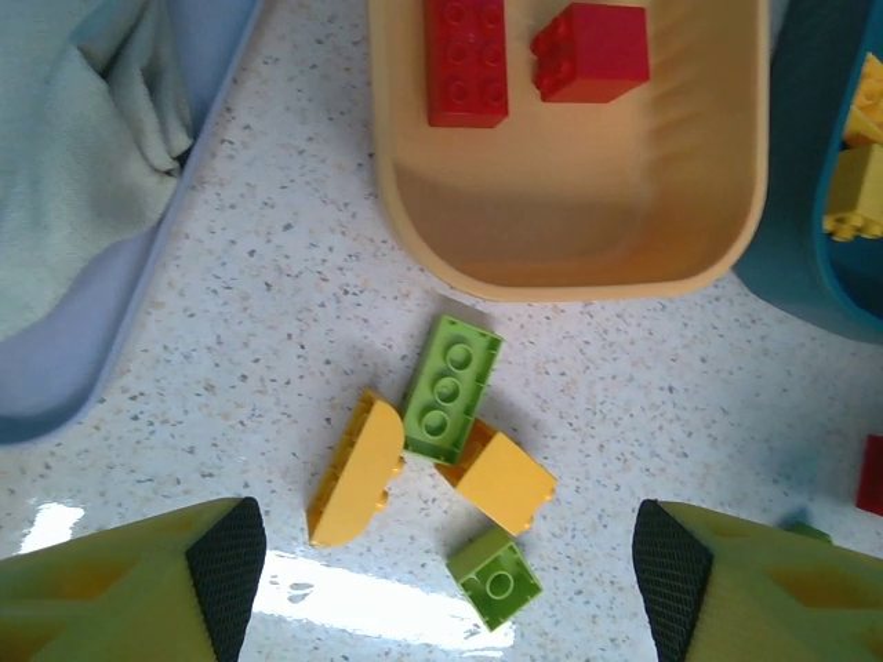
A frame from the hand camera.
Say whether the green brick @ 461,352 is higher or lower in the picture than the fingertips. higher
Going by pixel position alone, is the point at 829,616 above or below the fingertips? below
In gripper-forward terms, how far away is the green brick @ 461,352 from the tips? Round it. 15 centimeters
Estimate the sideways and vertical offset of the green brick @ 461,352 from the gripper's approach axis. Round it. right: 1 centimeter and down: 5 centimeters
